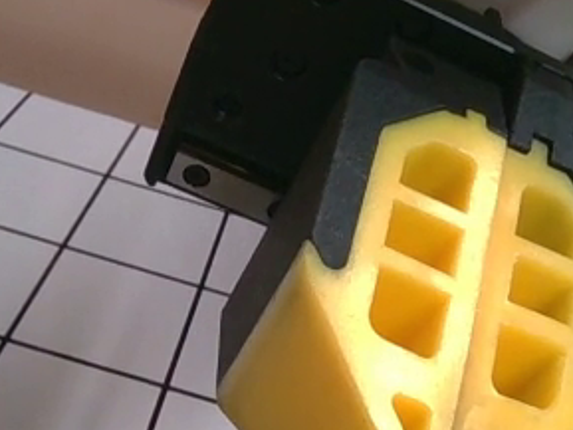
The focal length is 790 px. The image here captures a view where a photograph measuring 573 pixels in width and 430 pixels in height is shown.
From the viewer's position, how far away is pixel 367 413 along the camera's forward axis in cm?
9.4

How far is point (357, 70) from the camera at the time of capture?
4.80 inches

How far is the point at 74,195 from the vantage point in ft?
1.933

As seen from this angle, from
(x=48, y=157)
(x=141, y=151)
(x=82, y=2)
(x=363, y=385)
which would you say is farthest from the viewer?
(x=82, y=2)

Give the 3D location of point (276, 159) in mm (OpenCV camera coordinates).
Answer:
(-2, -11, 159)

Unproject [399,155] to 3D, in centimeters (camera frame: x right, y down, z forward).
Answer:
(1.6, -0.8, 11.5)

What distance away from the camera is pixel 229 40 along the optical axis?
5.61 inches

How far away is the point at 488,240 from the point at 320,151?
0.028 m

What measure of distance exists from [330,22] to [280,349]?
6.1cm

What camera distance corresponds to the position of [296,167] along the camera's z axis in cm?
16.0

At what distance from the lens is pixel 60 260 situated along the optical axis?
1.724ft

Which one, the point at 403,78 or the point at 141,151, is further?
the point at 141,151

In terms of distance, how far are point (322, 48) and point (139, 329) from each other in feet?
1.241

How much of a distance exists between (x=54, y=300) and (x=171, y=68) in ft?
1.035

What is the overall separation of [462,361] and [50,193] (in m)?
0.523

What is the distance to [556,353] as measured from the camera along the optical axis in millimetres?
109

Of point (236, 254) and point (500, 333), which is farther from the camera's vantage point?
point (236, 254)

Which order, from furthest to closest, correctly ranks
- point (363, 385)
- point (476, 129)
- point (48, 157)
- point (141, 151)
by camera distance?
point (141, 151) → point (48, 157) → point (476, 129) → point (363, 385)

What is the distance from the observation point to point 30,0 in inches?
28.60

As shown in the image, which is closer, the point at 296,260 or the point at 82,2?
the point at 296,260

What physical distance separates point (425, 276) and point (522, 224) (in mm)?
27

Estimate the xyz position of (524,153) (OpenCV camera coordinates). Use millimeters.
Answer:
(37, -9, 125)

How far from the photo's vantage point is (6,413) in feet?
1.350
